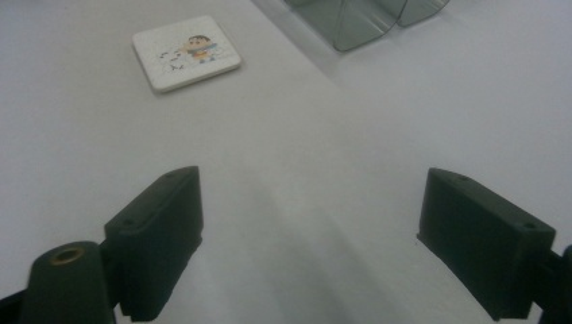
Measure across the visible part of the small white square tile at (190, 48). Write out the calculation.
Physical span ≈ 5.9 cm
Endpoints: (143, 65), (226, 37)
Span in the image = √((226 - 143)² + (65 - 37)²) = 88 px
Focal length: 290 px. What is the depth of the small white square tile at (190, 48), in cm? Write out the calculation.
Depth = focal length × physical span / span in the image = 290 × 5.9 / 88 = 19.4 cm
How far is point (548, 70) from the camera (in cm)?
21.5
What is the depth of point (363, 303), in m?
0.131
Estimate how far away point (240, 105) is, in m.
0.181
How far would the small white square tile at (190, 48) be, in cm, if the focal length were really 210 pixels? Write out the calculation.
Depth = focal length × physical span / span in the image = 210 × 5.9 / 88 = 14.1 cm
